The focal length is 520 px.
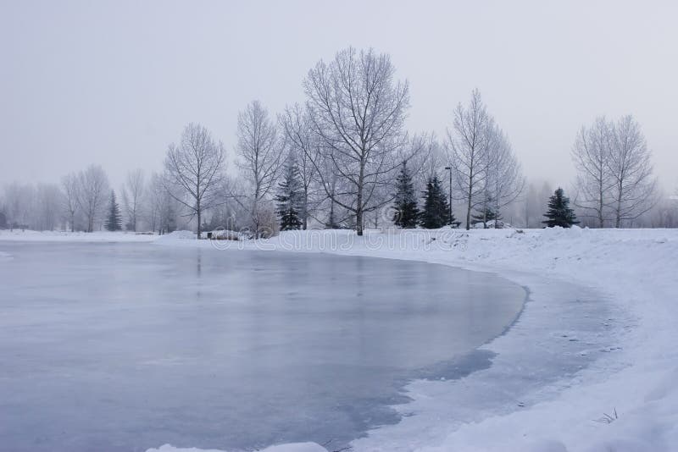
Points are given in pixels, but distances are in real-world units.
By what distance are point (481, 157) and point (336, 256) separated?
16.8m

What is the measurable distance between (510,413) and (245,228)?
3808 cm

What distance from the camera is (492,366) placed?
17.1 ft

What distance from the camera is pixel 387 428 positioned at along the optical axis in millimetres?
3594

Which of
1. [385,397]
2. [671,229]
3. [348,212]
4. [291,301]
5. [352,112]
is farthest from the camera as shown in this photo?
[348,212]

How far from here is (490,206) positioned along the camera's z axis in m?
42.2

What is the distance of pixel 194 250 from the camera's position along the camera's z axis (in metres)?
31.2

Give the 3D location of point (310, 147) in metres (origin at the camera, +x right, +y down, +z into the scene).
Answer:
(-1.82, -5.01, 33.06)

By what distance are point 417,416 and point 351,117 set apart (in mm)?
27876

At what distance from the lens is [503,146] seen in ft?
140

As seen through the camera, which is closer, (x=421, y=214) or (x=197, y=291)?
(x=197, y=291)

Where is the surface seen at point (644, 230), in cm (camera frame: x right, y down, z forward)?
(1360, 21, 2302)

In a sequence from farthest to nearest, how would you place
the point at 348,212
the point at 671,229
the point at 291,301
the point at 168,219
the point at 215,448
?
the point at 168,219
the point at 348,212
the point at 671,229
the point at 291,301
the point at 215,448

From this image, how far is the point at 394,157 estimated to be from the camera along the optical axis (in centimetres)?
3112

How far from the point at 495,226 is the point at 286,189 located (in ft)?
64.2

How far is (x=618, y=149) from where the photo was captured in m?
38.7

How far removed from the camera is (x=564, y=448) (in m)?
2.74

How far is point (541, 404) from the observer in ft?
13.2

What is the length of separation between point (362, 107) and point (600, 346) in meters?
26.0

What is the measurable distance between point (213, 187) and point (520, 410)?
44.1 metres

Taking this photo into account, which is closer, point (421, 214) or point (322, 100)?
point (322, 100)

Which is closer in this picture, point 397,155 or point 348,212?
point 397,155

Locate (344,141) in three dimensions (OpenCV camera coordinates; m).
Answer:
(0.33, -4.99, 30.58)
